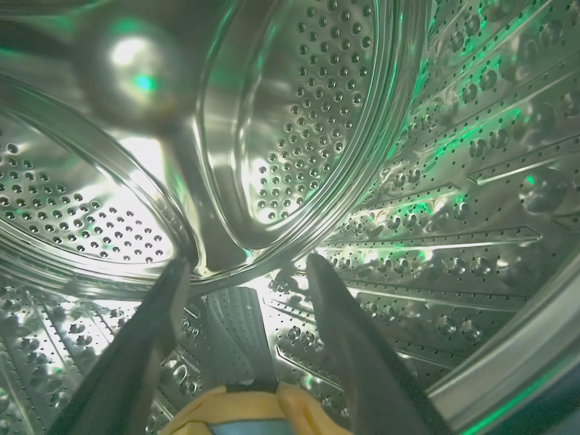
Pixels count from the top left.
point [435, 138] further than 0.1 metres from cam
(Y/N) -> Y.
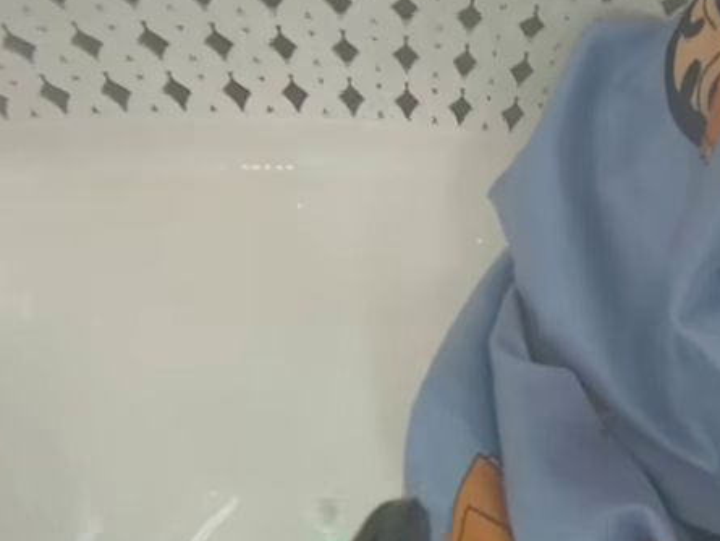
the garment @ [656, 358] further than 0.04 metres from cam
(Y/N) -> Y.
